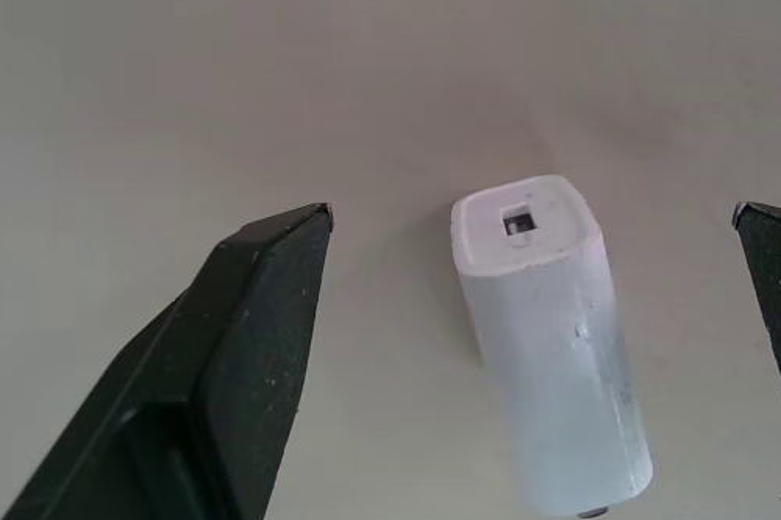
What's the span of the white charger along its longest direction?
I'd say 64mm.

What's the actual width across the white charger?
Somewhere near 24mm.

Guess how far the white charger is from the lens.
It's 102mm away.

